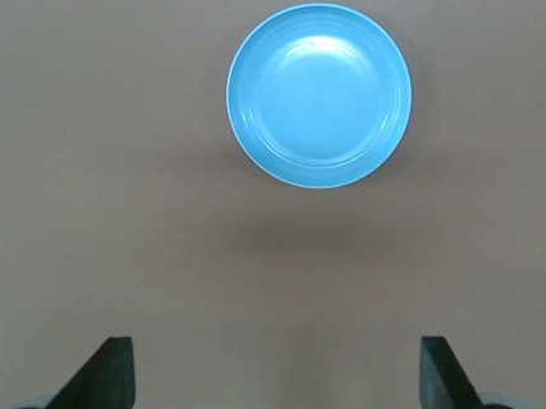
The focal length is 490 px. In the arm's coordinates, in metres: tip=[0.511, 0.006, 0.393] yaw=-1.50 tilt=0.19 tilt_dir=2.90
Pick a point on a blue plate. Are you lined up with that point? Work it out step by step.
Blue plate: at (318, 83)
Going straight down, the gripper lands at: (319, 124)
Error right in the image ≈ -0.001 m
Error up in the image ≈ 0.046 m
Image right, in the arm's axes = (cos(yaw), sin(yaw)) = (cos(-1.50), sin(-1.50)) = (0.071, -0.997)
Image up, in the arm's axes = (-sin(yaw), cos(yaw)) = (0.997, 0.071)
Move = error right × image right + error up × image up = -0.001 × (0.071, -0.997) + 0.046 × (0.997, 0.071) = (0.046, 0.004) m
New position = tip + move = (0.511, 0.006) + (0.046, 0.004) = (0.557, 0.010) m
Length of the move = √(0.046² + 0.004²) = 0.046 m
Lined up (within 0.02 m)? 0.046 ≥ 0.02, so no
